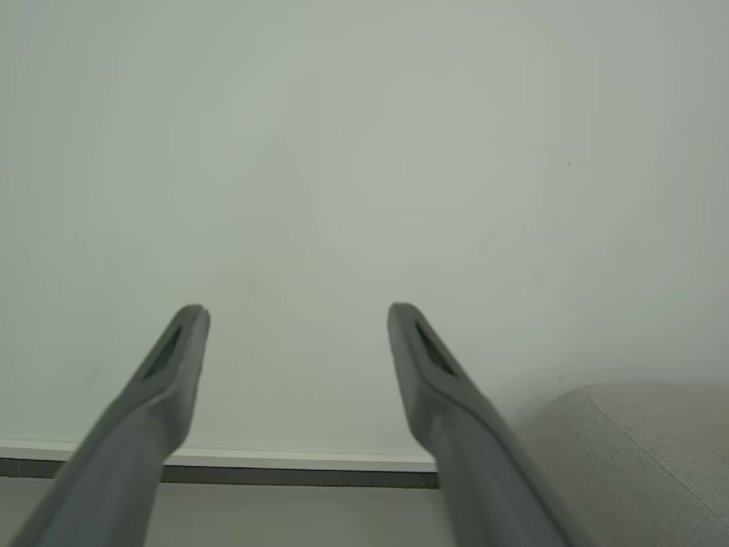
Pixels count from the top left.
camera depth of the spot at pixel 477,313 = 0.708 m
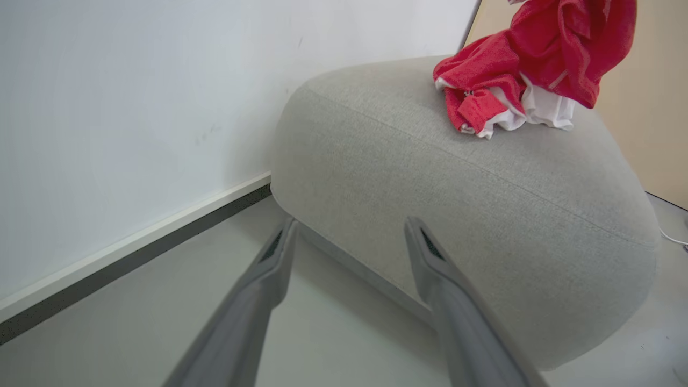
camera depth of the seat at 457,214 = 0.307 m
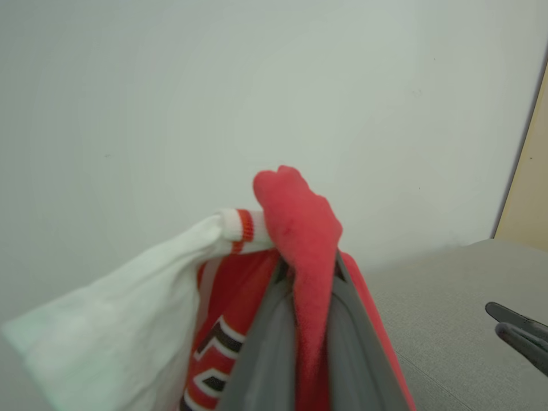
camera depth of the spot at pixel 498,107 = 1.088 m
